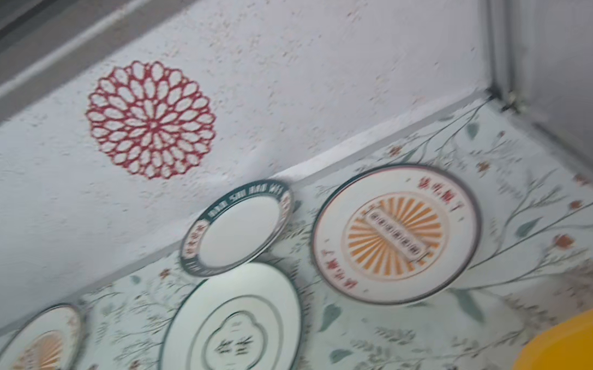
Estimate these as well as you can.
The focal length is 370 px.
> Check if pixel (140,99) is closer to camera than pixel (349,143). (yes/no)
Yes
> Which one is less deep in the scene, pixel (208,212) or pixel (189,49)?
Pixel (189,49)
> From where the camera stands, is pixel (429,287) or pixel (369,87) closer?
Pixel (429,287)
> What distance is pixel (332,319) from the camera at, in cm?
Approximately 38.4 cm
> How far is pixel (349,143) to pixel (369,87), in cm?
Approximately 8.3 cm
